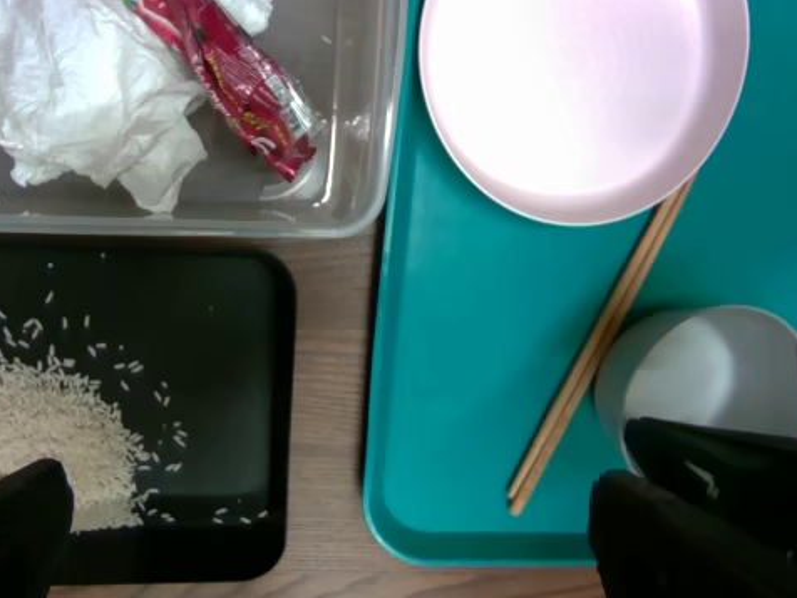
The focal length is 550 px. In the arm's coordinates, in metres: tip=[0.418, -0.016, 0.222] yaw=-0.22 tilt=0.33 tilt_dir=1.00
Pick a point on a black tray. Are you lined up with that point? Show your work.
Black tray: pixel (195, 307)
Where the gripper would land: (286, 301)
Error right in the image ≈ -0.052 m
Error up in the image ≈ -0.004 m
Image right, in the arm's axes = (cos(yaw), sin(yaw)) = (cos(-0.22), sin(-0.22)) = (0.976, -0.218)
Image up, in the arm's axes = (-sin(yaw), cos(yaw)) = (0.218, 0.976)
Move = error right × image right + error up × image up = -0.052 × (0.976, -0.218) + (-0.004) × (0.218, 0.976) = (-0.052, 0.007) m
New position = tip + move = (0.418, -0.016) + (-0.052, 0.007) = (0.366, -0.009) m
Distance to move = √((-0.052)² + 0.007²) = 0.052 m
Lined up (within 0.02 m)? 0.052 ≥ 0.02, so no
